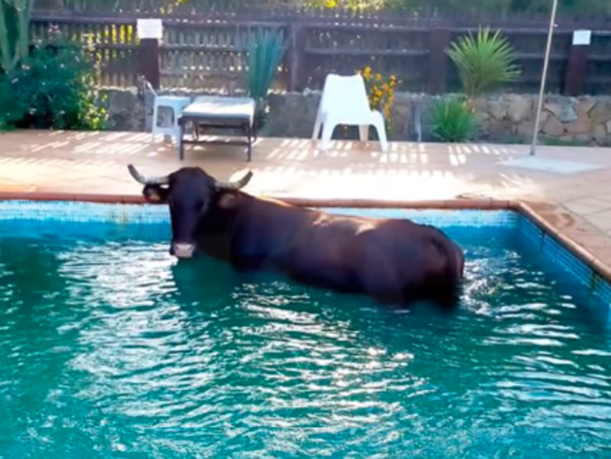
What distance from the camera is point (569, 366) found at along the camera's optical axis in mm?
3782

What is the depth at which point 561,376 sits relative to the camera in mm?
3672

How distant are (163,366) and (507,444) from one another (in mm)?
1582

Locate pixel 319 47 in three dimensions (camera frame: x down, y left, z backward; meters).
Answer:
(-2.44, -0.19, -10.10)

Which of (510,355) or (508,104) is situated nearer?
(510,355)

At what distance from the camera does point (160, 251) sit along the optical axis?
5.23 metres

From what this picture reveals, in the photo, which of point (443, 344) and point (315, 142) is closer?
point (443, 344)

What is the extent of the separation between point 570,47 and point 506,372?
7.82 m

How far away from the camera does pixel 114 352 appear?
12.0 feet

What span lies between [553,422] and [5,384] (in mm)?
2417

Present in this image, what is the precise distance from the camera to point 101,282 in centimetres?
459

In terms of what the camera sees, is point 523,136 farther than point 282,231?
Yes

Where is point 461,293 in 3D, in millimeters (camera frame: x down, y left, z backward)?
(376, -916, -4471)

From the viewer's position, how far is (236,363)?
3.65 meters

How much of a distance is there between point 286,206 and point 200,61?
5.81 metres

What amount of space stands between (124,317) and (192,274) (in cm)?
73

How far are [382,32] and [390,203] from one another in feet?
16.2

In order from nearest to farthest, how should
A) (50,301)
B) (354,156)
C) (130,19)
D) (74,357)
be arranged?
(74,357) < (50,301) < (354,156) < (130,19)

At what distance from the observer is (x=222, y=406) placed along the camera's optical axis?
3253 millimetres

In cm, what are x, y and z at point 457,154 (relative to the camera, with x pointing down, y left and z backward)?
(-83, -166, -833)

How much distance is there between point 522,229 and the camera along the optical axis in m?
5.85

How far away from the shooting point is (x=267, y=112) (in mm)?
9503

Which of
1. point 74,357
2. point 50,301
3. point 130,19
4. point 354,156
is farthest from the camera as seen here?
point 130,19
